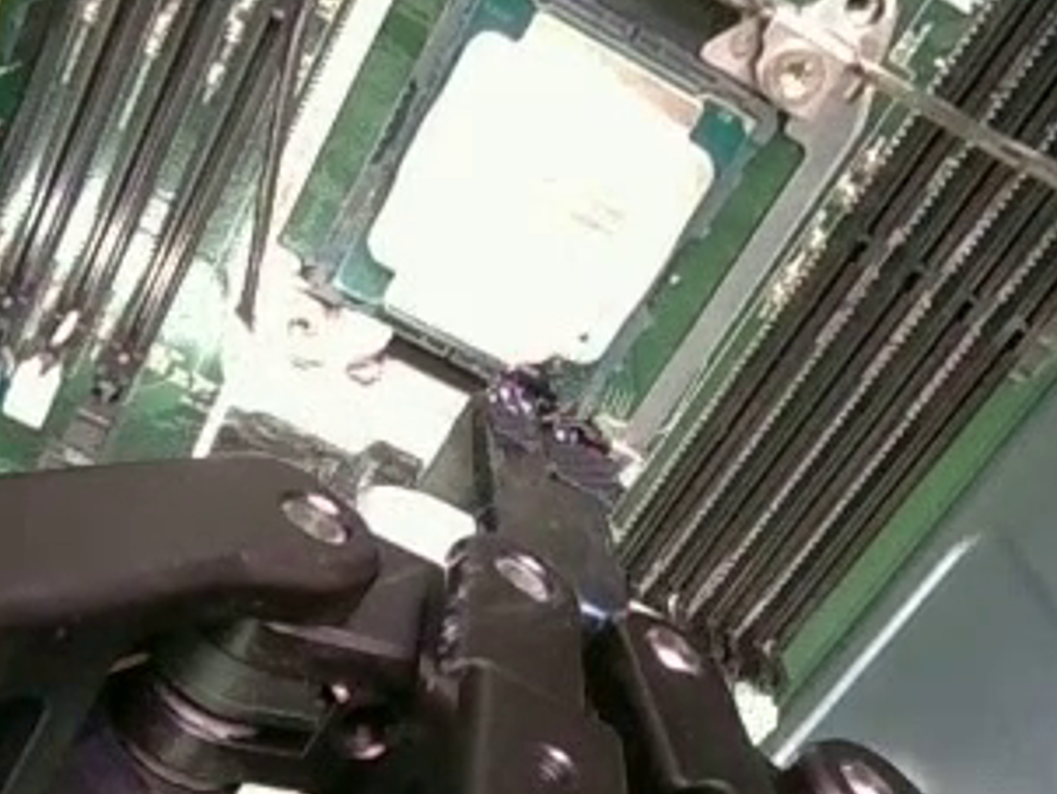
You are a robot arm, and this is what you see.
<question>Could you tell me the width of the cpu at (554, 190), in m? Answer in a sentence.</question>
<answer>The cpu at (554, 190) is approximately 0.043 meters in width.</answer>
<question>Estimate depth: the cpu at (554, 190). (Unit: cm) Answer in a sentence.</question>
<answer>The cpu at (554, 190) has a depth from the camera of 20.8 centimeters.</answer>
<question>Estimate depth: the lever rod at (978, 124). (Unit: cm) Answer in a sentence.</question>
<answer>The lever rod at (978, 124) lies at roughly 20.4 centimeters from the camera.</answer>
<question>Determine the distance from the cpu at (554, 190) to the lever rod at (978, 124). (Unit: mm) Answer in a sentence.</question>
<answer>The distance separating the cpu at (554, 190) and the lever rod at (978, 124) is roughly 63 millimeters.</answer>
